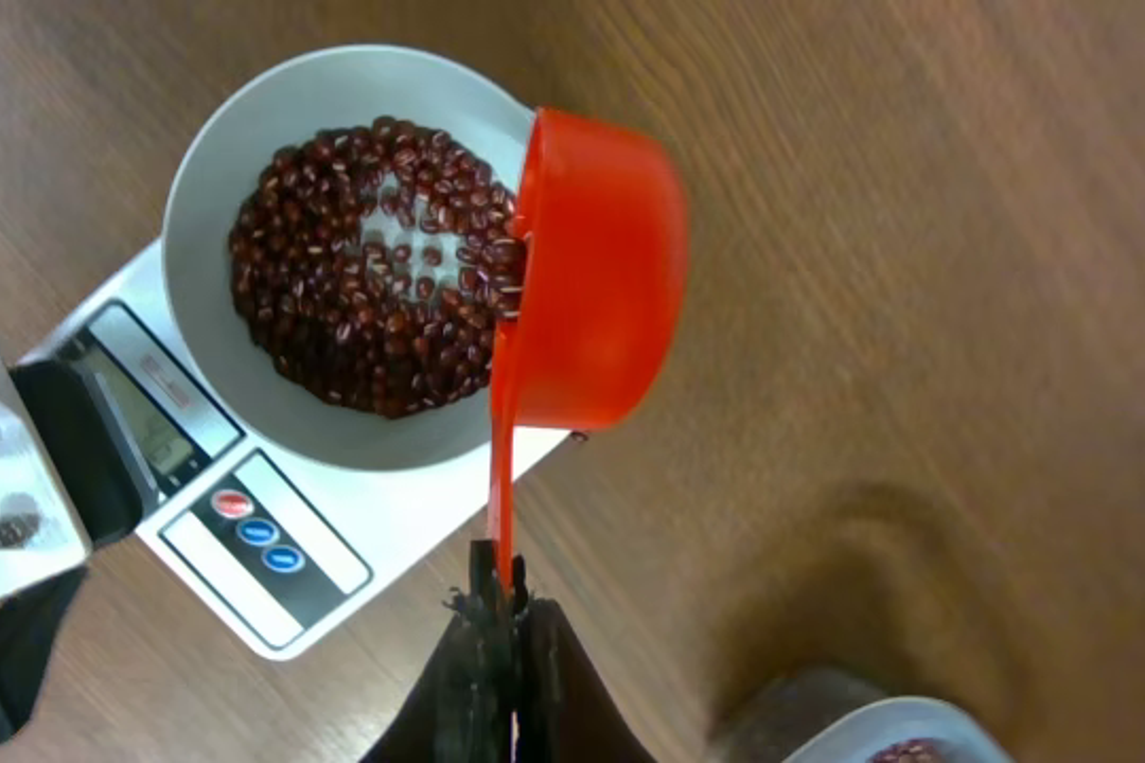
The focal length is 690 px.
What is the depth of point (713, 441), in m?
0.300
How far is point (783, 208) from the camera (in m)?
0.292
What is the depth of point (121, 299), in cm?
24.6
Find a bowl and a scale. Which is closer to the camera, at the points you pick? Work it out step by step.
Bowl: at (340, 85), depth ≈ 19.6 cm
Scale: at (287, 533), depth ≈ 26.5 cm
Comparison: 19.6 < 26.5
Closer: bowl
